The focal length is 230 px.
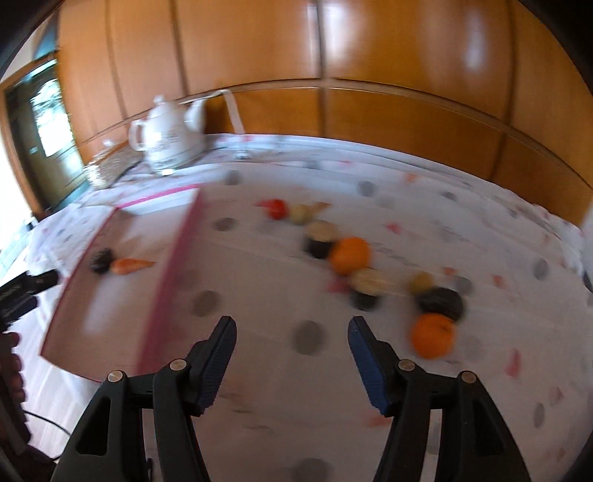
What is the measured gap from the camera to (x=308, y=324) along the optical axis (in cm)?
18.8

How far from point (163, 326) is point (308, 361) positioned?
13.5cm

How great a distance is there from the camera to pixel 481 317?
170 millimetres

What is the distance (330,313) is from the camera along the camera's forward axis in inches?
7.65

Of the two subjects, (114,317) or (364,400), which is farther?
(114,317)

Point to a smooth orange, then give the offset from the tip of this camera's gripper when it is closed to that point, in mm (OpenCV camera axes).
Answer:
[350, 255], offset (54, -40, 76)

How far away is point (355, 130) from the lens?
15.60 inches

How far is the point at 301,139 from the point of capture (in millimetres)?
435

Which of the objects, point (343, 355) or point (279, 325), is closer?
point (343, 355)

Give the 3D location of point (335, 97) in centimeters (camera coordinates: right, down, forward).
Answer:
(8.9, -31.8, 36.1)

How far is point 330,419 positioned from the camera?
13.1 centimetres

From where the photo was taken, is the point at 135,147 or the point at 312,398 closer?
the point at 312,398

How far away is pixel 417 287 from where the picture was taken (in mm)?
194

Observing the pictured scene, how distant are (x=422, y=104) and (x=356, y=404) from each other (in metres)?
0.466

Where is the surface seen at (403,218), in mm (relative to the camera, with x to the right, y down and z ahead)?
(154, -56, 284)

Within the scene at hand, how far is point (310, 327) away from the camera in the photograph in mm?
186

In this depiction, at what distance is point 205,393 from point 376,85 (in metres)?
0.485

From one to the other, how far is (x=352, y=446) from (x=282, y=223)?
249 mm
